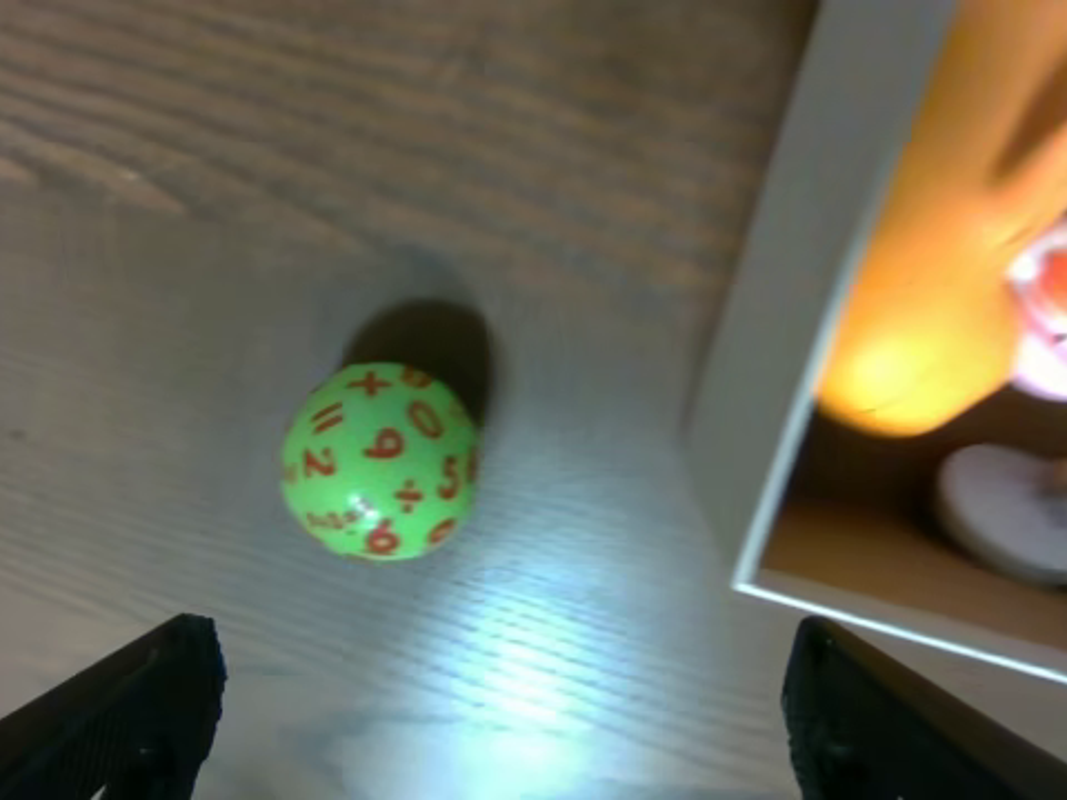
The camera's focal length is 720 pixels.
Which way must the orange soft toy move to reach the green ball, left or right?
Left.
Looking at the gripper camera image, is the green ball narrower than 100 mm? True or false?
True.
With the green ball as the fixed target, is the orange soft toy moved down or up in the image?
Down.
